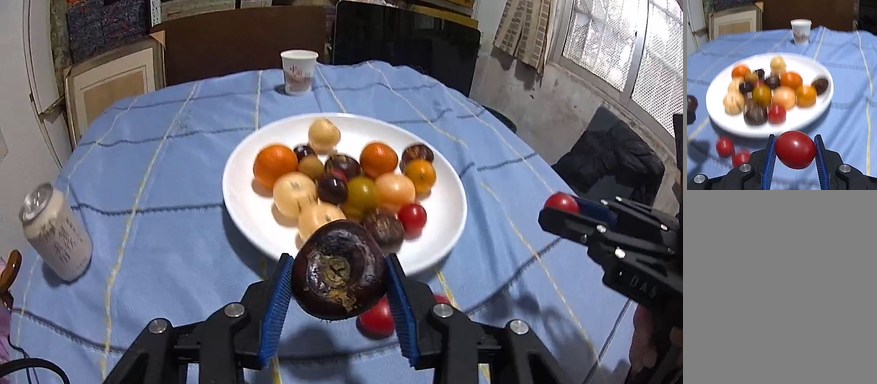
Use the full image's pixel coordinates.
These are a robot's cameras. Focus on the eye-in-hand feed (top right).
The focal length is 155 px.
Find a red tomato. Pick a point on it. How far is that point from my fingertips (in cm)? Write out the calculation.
Where the fingertips would meet: pixel (796, 142), depth ≈ 12.9 cm
Red tomato: pixel (795, 150), depth ≈ 10.1 cm
Forward = object depth - fingertip depth = 10.1 - 12.9 = -2.8 cm
Right of the fingertips ≈ -0.1 cm
Down from the fingertips ≈ -0.2 cm
Total distance = √(forward² + right² + down²) = √((-2.8)² + (-0.1)² + (-0.2)²) = 2.8 cm
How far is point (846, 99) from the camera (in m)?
0.304
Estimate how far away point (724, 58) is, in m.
0.491
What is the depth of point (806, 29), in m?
0.498
